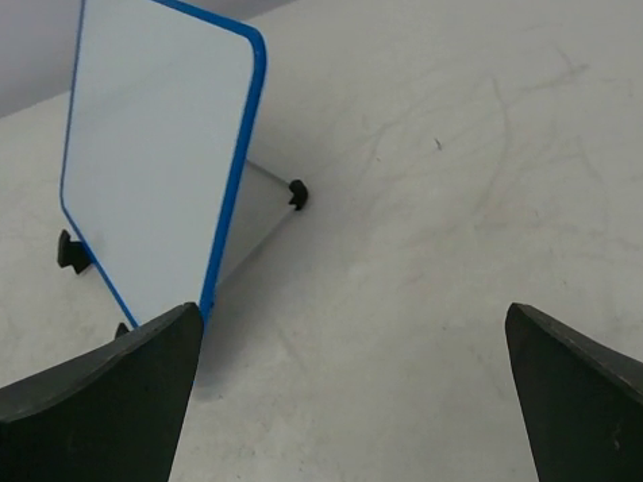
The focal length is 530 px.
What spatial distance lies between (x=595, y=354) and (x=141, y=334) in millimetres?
97

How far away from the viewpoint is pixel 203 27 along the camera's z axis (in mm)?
297

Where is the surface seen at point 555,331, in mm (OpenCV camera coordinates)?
(55, 21, 119)

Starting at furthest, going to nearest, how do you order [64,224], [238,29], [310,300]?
1. [64,224]
2. [310,300]
3. [238,29]

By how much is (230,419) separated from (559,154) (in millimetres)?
256

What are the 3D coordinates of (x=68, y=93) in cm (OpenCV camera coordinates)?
(-34.6, -20.1, 74.8)

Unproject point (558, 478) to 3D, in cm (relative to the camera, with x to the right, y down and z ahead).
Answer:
(5.1, 5.1, 10.8)

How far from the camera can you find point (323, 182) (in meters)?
0.399

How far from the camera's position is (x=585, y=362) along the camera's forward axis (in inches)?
3.87

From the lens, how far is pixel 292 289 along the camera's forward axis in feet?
1.153

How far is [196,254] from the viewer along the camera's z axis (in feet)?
0.973

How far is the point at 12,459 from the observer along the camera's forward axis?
0.071 meters

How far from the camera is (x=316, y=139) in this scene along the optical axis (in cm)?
43.3

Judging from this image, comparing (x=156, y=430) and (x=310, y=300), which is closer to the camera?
(x=156, y=430)

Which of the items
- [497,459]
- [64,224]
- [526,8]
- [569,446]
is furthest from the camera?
[64,224]

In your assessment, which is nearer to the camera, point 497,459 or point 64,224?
point 497,459

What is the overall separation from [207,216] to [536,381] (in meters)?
0.205

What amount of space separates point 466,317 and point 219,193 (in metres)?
0.147

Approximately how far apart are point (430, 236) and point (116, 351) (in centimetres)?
24.3

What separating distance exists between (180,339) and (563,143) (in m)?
0.277

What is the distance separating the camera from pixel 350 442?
27.0cm

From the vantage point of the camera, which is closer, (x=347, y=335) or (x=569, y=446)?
(x=569, y=446)

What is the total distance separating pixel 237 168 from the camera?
26.9cm
